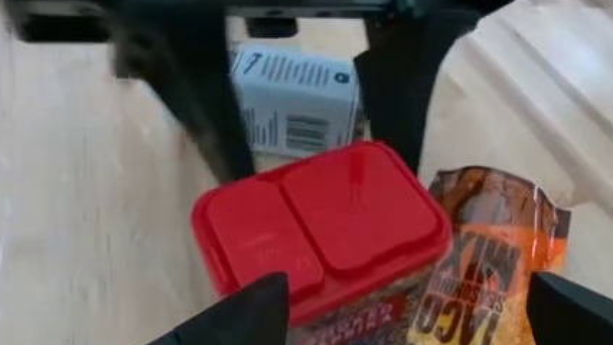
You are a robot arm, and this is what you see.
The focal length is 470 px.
Can you confirm the red-lidded paprika tin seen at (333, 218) lies to the right of the end effector? Return a boolean.

false

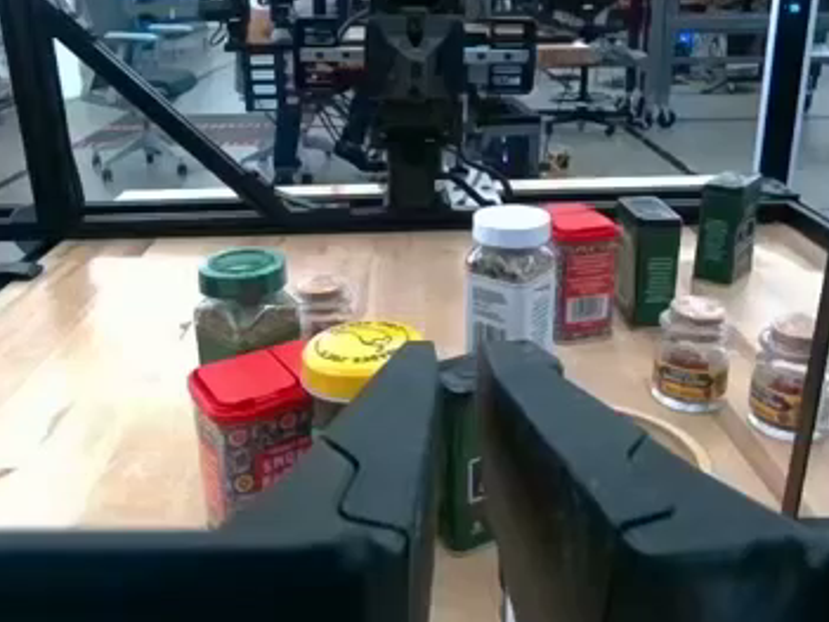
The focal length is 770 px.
Can you confirm the white cap lies to the right of the end effector? Return a boolean.

true

